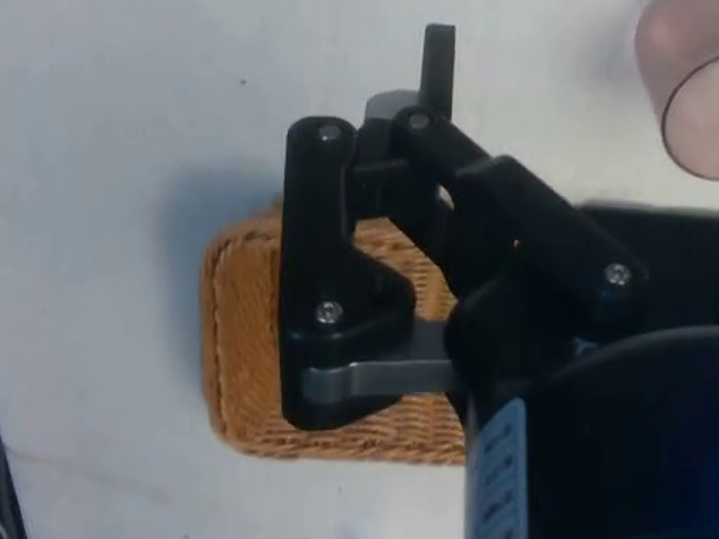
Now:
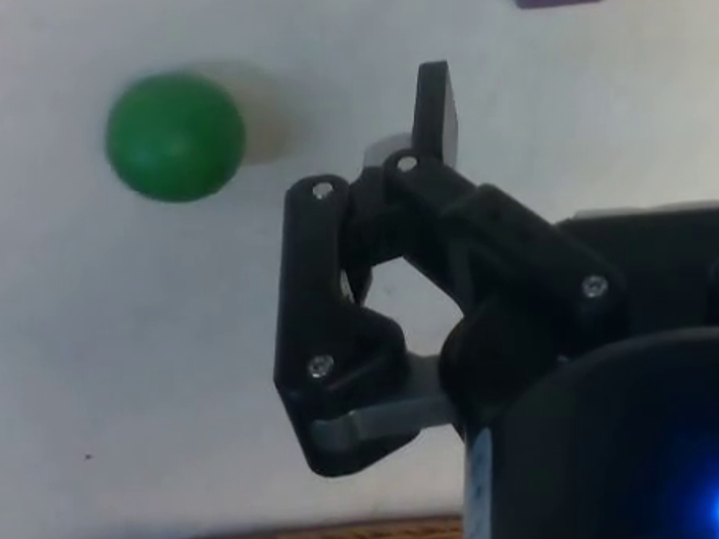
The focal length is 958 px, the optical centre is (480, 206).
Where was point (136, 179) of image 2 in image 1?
out of view
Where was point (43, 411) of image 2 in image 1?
[221, 28]
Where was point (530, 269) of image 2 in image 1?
moved
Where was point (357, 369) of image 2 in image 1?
moved
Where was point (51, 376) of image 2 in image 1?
out of view
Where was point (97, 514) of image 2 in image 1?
[231, 147]
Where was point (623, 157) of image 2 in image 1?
out of view
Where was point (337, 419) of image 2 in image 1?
moved
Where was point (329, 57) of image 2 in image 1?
out of view
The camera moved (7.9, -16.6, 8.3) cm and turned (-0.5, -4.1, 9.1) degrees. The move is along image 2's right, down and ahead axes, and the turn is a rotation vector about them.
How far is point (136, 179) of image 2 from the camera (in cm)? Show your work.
Match in image 1: out of view, so can't triangulate
Depth by eye ~ 31.0 cm
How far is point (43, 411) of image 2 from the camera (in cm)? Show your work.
Match in image 1: (221, 28)
Lens distortion: small
Without the rotation = (221, 28) rotated by (0.5, 4.1, -9.1) degrees = (268, 60)
Parallax in y = 60 - 411 = -351 px
Pixels from centre = 60 - 206 = -146 px
Depth = (focal length * move down - pixels from centre * move ahead) / parallax = (958 * (-16.6) - (-146) * 8.3) / (-351) = (-15902.8 - (-1211.8)) / (-351) = -14691 / (-351) = 41.9 cm
